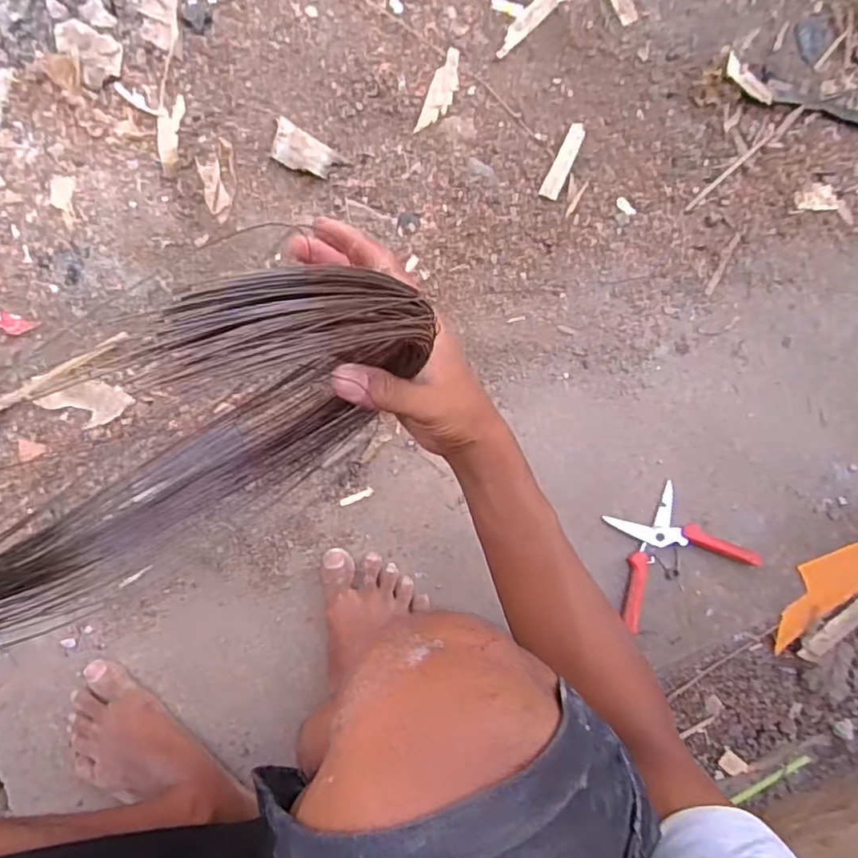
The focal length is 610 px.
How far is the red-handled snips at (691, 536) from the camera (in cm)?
67.8
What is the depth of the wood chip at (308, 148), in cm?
61.4
